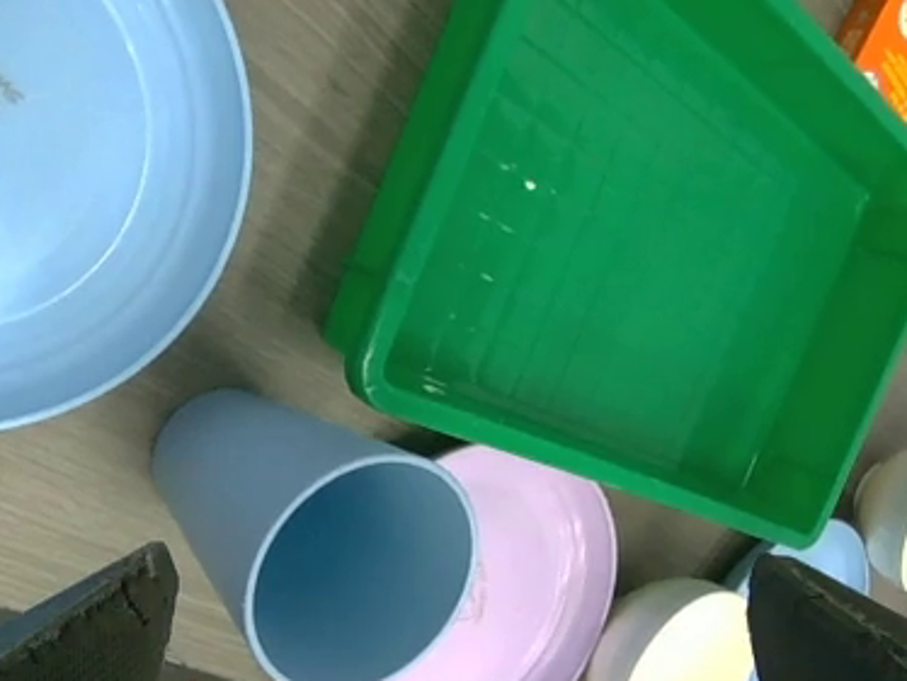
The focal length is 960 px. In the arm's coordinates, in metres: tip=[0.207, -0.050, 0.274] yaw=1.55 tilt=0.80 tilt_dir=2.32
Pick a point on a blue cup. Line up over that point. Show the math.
Blue cup: pixel (345, 553)
Spot straight below the gripper: (41, 295)
Gap right in the picture ≈ 0.081 m
Gap up in the picture ≈ -0.100 m
Picture right, in the arm's axes = (cos(yaw), sin(yaw)) = (cos(1.55), sin(1.55)) = (0.021, 1.000)
Picture up, in the arm's axes = (-sin(yaw), cos(yaw)) = (-1.000, 0.021)
Move = gap right * picture right + gap up * picture up = 0.081 * (0.021, 1.000) + (-0.100) * (-1.000, 0.021) = (0.102, 0.079) m
New position = tip + move = (0.207, -0.050) + (0.102, 0.079) = (0.309, 0.029) m
Length of the move = sqrt(0.102^2 + 0.079^2) = 0.129 m
Lined up before moving (within 0.02 m)? 0.129 >= 0.02, so no
